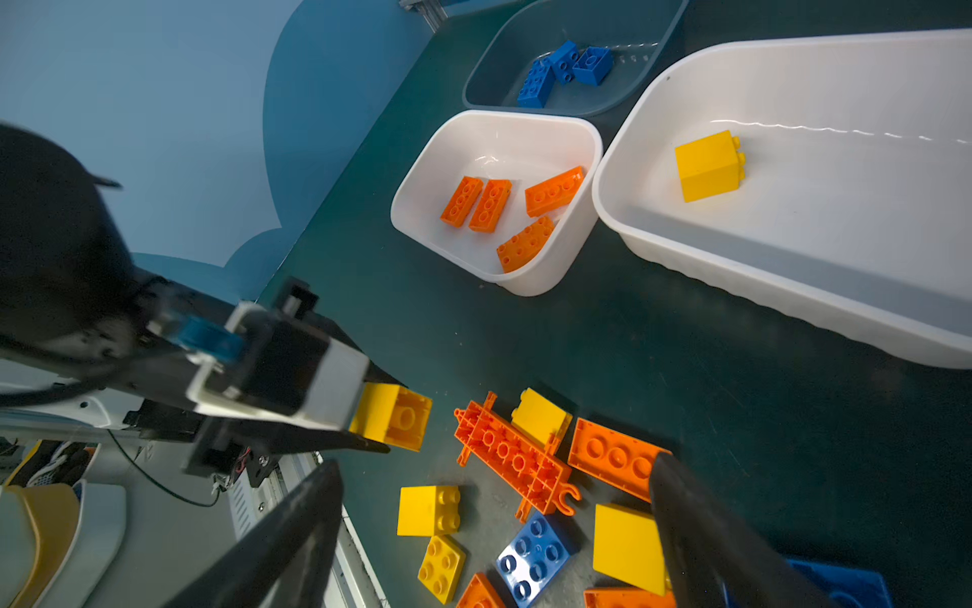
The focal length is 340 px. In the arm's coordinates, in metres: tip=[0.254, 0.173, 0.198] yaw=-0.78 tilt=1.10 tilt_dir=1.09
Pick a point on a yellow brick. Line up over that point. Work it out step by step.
Yellow brick: pixel (394, 416)
Spot straight below the gripper: (620, 489)
Offset right in the picture ≈ -0.091 m
Offset up in the picture ≈ 0.032 m
Picture right, in the arm's axes = (cos(yaw), sin(yaw)) = (cos(-0.78), sin(-0.78)) = (0.711, -0.703)
Picture up, in the arm's axes = (-sin(yaw), cos(yaw)) = (0.703, 0.711)
Move = offset right · picture right + offset up · picture up = -0.091 · (0.711, -0.703) + 0.032 · (0.703, 0.711) = (-0.042, 0.087) m
New position = tip + move = (0.254, 0.173) + (-0.042, 0.087) = (0.212, 0.260) m
Length of the move = √((-0.042)² + 0.087²) = 0.097 m
Already lined up (within 0.02 m)? 0.097 ≥ 0.02, so no
